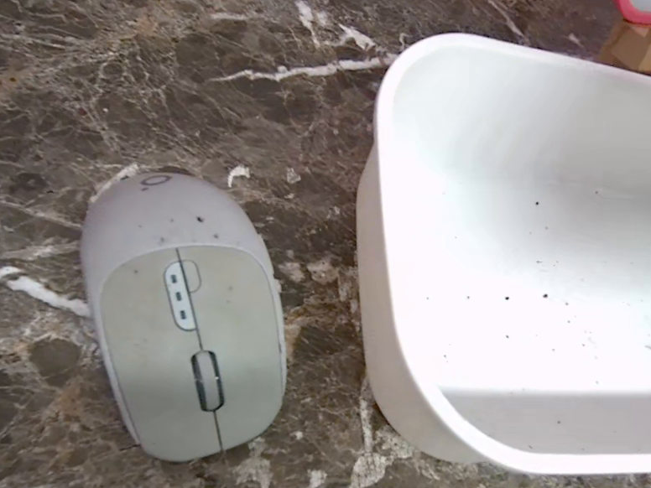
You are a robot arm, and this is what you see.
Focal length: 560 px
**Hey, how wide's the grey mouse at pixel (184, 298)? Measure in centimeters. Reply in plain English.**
The width of the grey mouse at pixel (184, 298) is 6 cm.

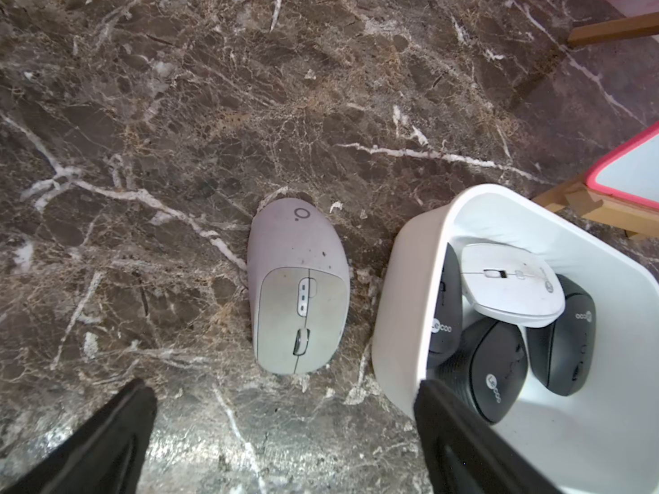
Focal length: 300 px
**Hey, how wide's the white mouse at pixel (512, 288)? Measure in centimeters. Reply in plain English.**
The width of the white mouse at pixel (512, 288) is 6 cm.

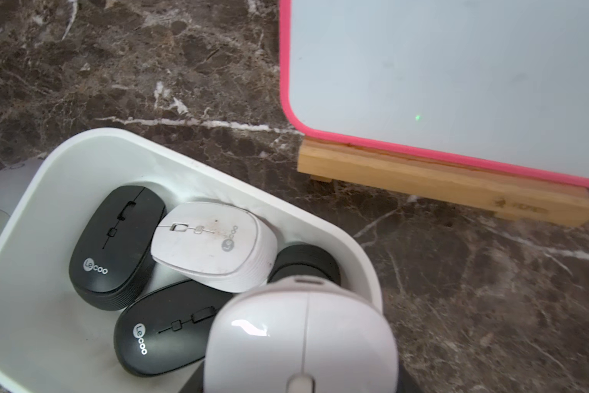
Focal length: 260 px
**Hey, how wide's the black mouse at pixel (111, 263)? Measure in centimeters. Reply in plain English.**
The width of the black mouse at pixel (111, 263) is 6 cm.

